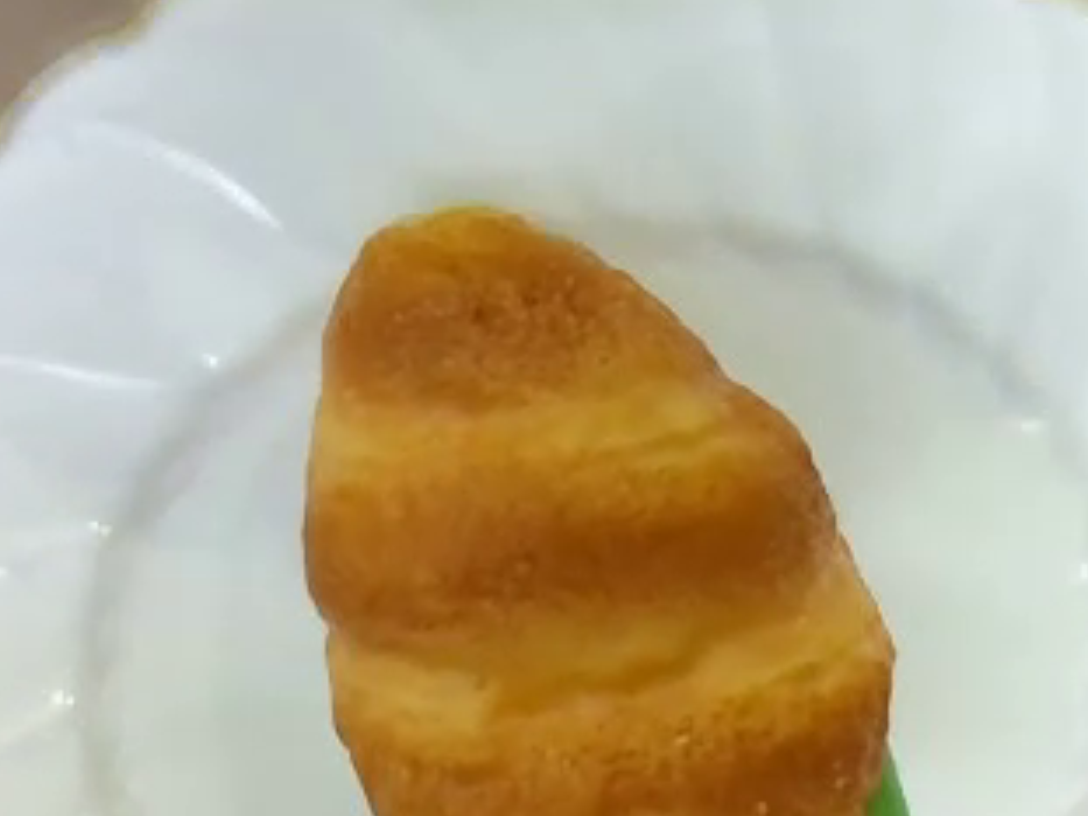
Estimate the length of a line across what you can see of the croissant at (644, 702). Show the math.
Physical size ~ 5.1 cm
Edges: (372, 802), (878, 618)
Size in pixels = sqrt((878 - 372)**2 + (802 - 618)**2) = 538 px
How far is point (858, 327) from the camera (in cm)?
13.1
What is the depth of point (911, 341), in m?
0.131
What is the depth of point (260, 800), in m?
0.154
